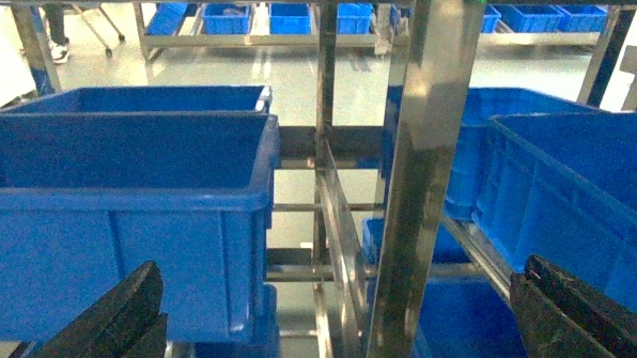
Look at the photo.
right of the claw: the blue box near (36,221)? No.
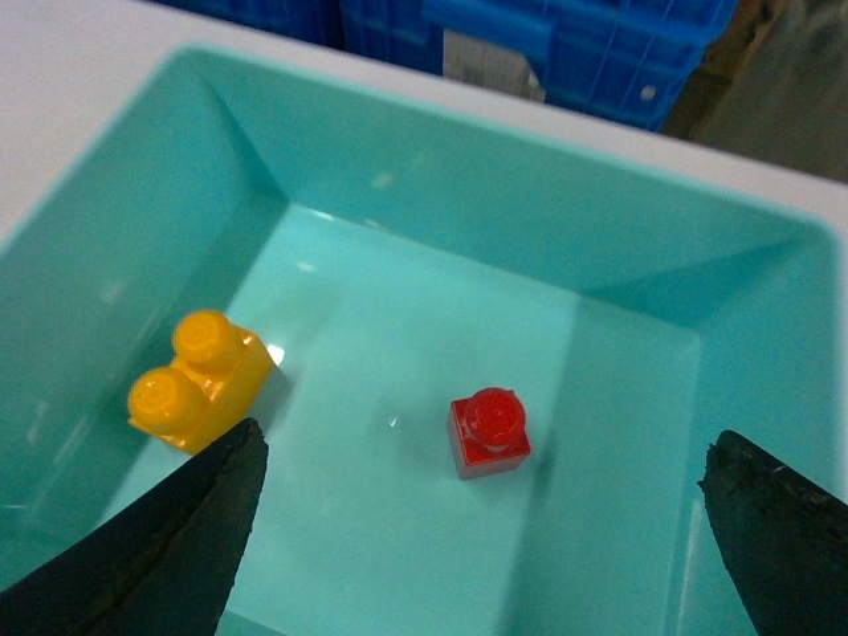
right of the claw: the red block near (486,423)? Yes.
